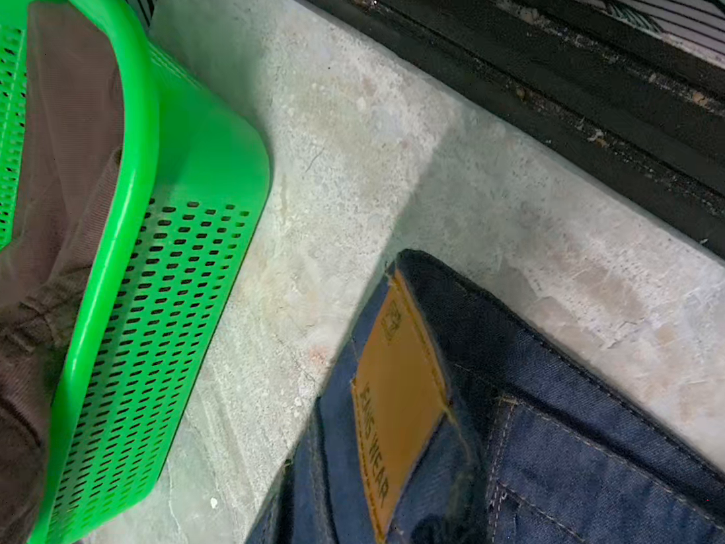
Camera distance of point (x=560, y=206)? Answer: 18.5 centimeters
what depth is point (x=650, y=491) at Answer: 15.2 centimeters
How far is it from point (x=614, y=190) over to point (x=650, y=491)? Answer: 11.7 centimeters
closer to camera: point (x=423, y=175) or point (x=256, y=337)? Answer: point (x=423, y=175)
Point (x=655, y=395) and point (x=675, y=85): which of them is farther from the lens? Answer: point (x=675, y=85)
